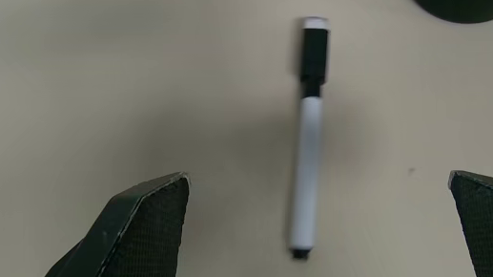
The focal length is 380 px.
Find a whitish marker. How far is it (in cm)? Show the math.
Location: (307, 164)
Edge pixels: (300, 259), (317, 17)
Size in pixels = sqrt((317 - 300)^2 + (259 - 17)^2) = 243 px
True size ≈ 11.3 cm
Depth = focal length * true size / size in pixels = 380 * 11.3 / 243 = 17.7 cm
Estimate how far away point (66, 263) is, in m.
0.060
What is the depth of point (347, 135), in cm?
17.1
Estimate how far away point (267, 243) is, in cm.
15.9
